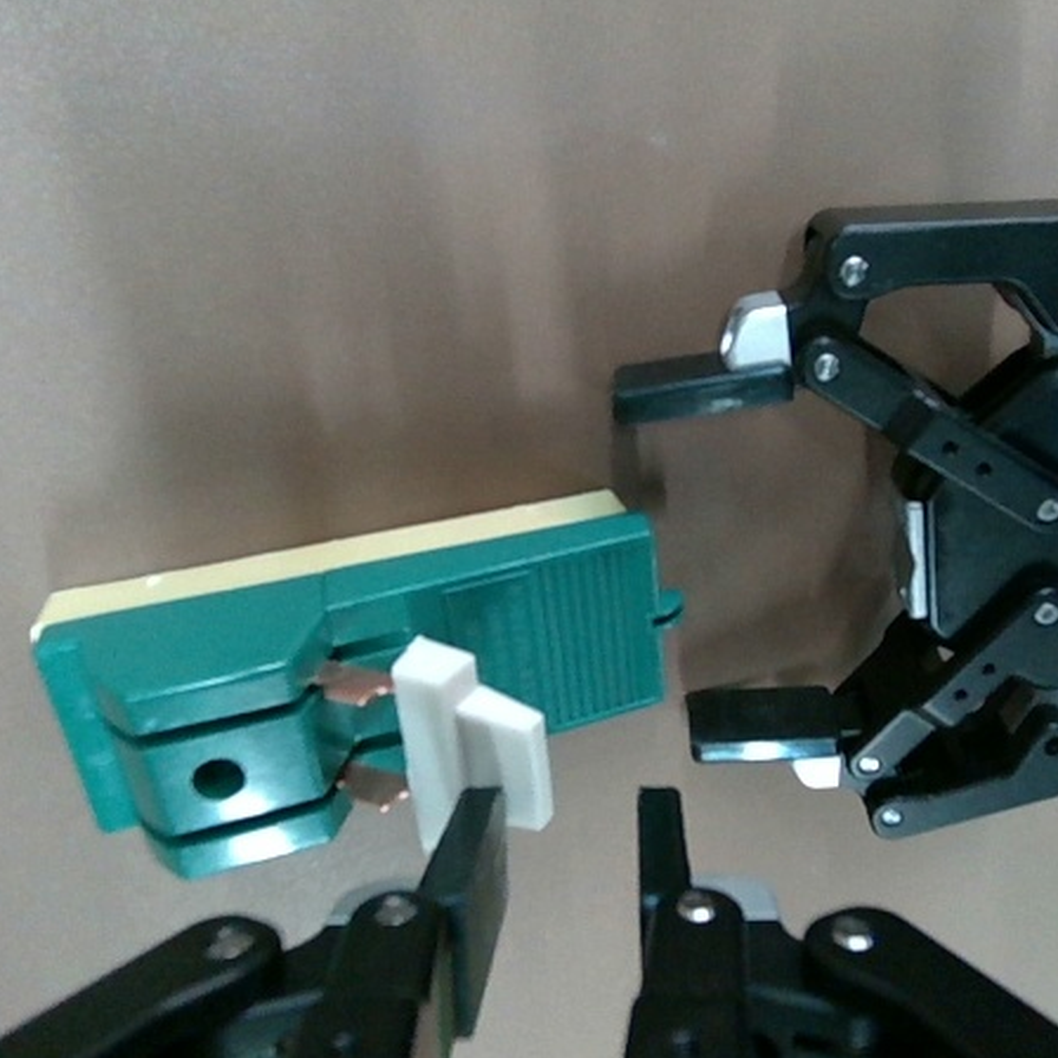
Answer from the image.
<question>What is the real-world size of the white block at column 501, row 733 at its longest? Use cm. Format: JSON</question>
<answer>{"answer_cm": 2.4}</answer>
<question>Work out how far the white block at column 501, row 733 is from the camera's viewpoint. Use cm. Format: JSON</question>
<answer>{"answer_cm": 15.5}</answer>
